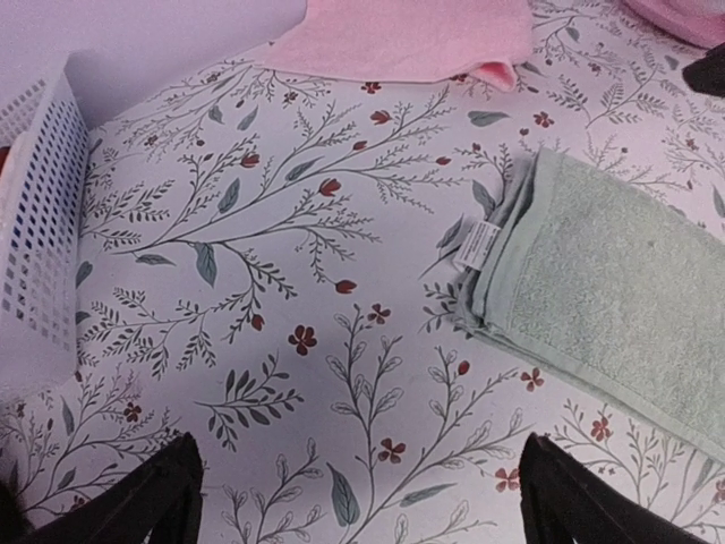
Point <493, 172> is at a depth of 9.6 inches.
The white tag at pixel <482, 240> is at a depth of 8.7 inches.
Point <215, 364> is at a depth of 8.5 inches.
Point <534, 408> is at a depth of 7.1 inches.
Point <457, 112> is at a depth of 10.7 inches.
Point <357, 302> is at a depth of 8.7 inches.
